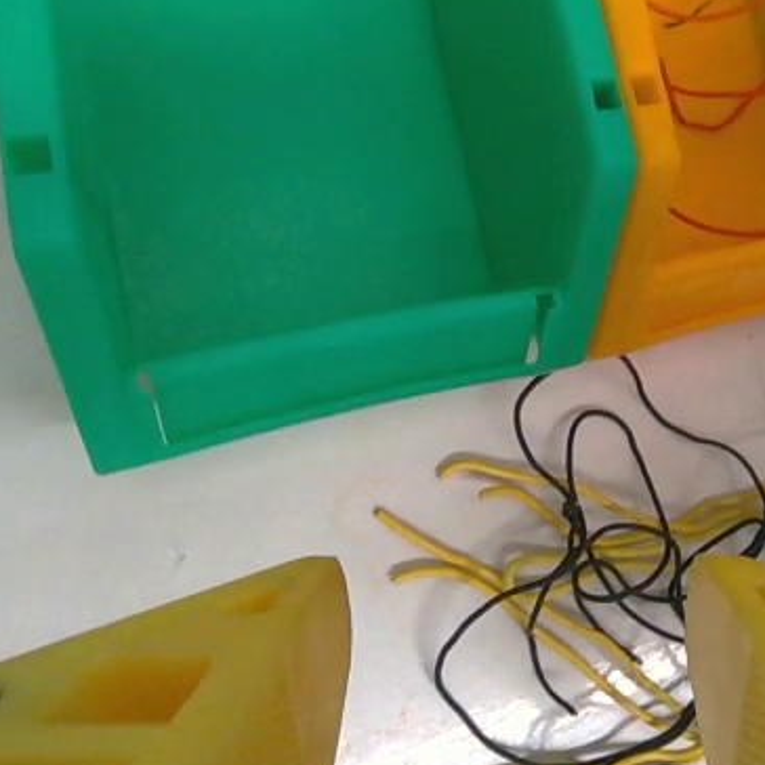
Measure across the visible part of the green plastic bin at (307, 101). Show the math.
Real span ≈ 12.0 cm
Opposite edges: (1, 136), (597, 0)
Span in the image = √((597 − 1)² + (136 − 0)²) = 611 px
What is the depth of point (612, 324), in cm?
21.2
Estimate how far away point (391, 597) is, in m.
0.223
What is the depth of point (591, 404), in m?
0.254
